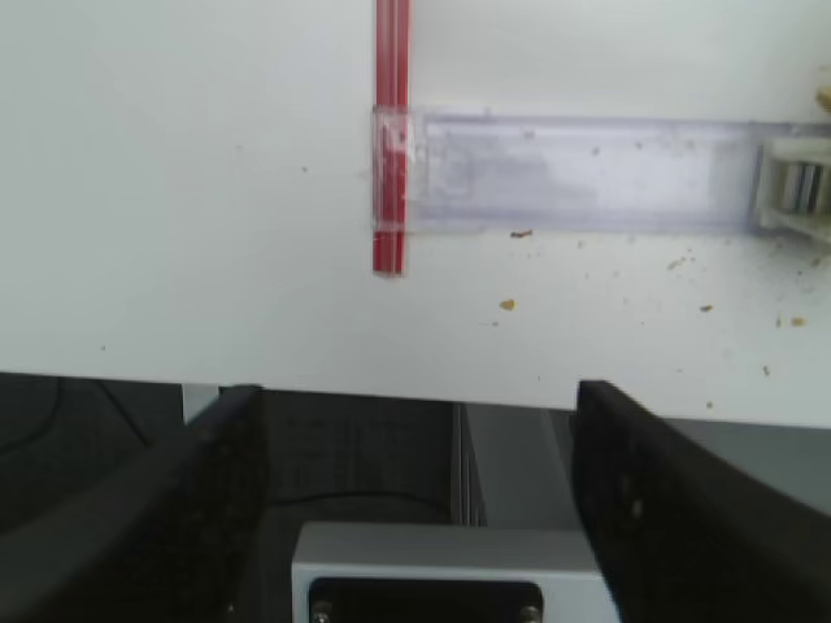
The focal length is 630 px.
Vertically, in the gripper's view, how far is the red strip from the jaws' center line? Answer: up by 0.3 centimetres
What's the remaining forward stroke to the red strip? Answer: approx. 10.6 centimetres
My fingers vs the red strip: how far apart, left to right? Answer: left by 1.1 centimetres
